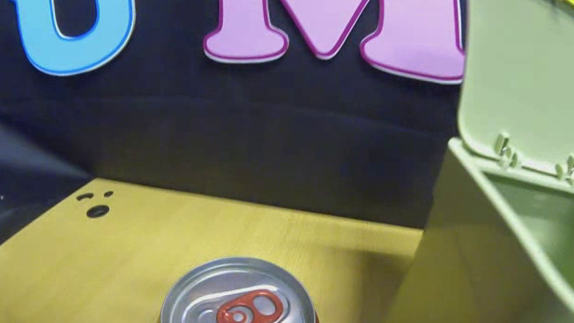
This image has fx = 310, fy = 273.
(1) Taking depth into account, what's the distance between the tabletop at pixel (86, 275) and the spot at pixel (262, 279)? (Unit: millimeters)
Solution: 440
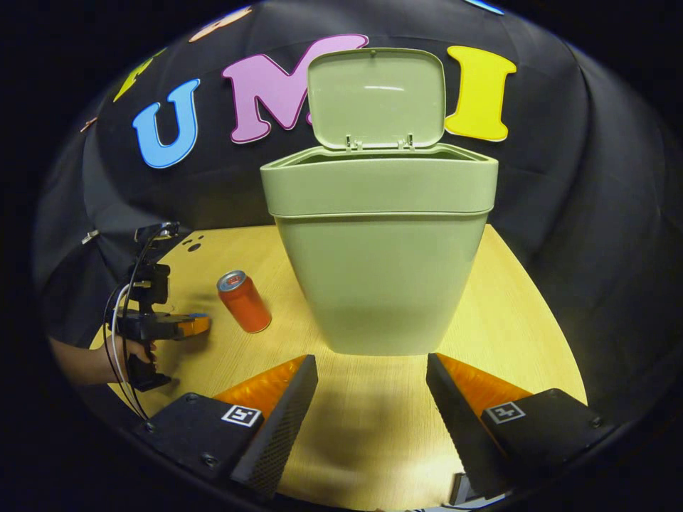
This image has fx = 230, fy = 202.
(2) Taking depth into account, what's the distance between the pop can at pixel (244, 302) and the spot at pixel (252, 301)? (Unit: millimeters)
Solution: 17
